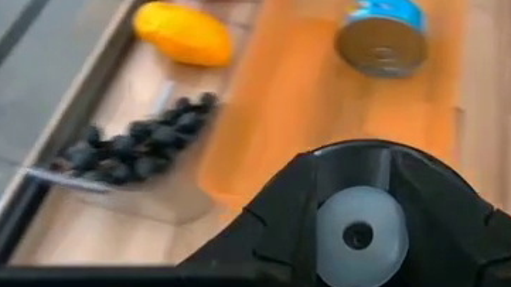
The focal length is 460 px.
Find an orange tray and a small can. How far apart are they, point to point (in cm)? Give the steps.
Orange tray: at (305, 103), depth ≈ 45.4 cm
Small can: at (381, 41), depth ≈ 42.7 cm
Gap across the image ≈ 9.2 cm
Depth gap = 45.4 - 42.7 = 2.7 cm
Straight-line distance = sqrt(gap across the image^2 + depth gap^2) = sqrt(9.2^2 + 2.7^2) = 9.6 cm
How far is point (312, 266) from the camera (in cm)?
7.5
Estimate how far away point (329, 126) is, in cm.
43.9
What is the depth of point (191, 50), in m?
0.456
